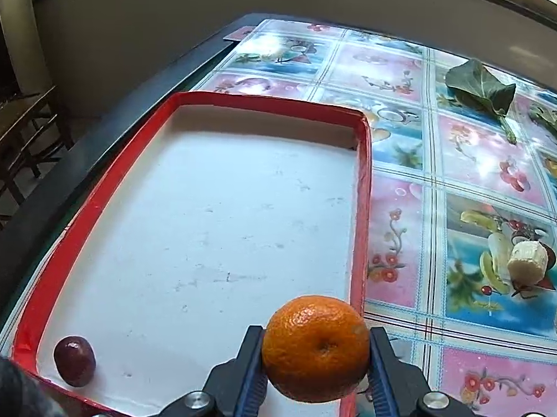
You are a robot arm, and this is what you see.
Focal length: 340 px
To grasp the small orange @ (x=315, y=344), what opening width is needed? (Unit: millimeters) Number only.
33
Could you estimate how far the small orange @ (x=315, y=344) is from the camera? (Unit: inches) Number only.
3.9
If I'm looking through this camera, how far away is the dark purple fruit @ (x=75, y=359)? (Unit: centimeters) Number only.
15.1
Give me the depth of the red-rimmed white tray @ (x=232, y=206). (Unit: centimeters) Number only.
25.7
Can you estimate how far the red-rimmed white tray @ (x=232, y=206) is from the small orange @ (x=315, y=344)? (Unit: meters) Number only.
0.181
